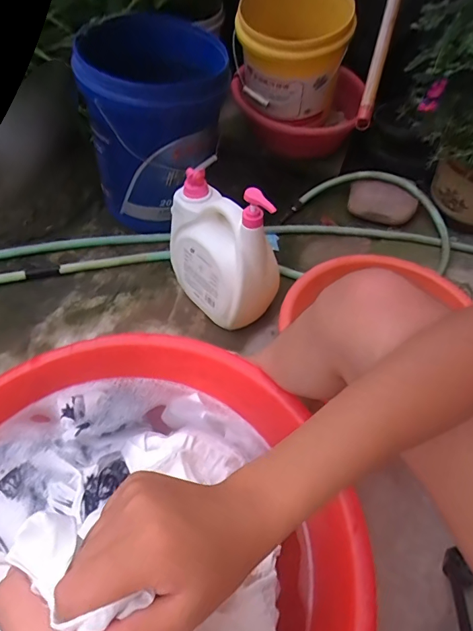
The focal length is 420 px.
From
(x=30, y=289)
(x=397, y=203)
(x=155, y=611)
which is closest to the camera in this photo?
(x=155, y=611)

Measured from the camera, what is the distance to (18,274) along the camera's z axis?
0.929 meters

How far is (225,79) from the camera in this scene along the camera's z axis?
89.9 cm

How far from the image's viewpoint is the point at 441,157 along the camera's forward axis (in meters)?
0.885

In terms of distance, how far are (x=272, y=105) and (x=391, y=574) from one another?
101.7 cm

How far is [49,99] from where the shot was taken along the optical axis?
92.3 cm

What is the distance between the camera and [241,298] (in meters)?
0.797

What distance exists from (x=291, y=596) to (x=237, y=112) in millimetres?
1055

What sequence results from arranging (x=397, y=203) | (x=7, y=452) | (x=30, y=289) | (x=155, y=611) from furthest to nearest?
(x=397, y=203) → (x=30, y=289) → (x=7, y=452) → (x=155, y=611)

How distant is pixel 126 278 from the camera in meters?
0.983

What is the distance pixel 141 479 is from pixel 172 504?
2.9 cm

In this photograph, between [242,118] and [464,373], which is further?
[242,118]

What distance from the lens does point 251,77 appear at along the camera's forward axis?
105.5cm

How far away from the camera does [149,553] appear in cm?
18.3

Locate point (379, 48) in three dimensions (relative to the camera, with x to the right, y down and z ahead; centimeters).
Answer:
(31.5, -58.7, 92.5)

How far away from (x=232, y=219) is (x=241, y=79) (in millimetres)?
561

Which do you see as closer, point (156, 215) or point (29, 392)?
point (29, 392)

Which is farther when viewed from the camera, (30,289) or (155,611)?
(30,289)

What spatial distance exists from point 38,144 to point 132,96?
0.318 meters

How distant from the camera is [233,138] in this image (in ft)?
3.915

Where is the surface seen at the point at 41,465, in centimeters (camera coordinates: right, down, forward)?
(-27.1, 20.8, 58.5)

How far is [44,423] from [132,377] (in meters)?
0.142

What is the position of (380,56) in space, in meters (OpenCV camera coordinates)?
(0.312, -0.560, 0.911)
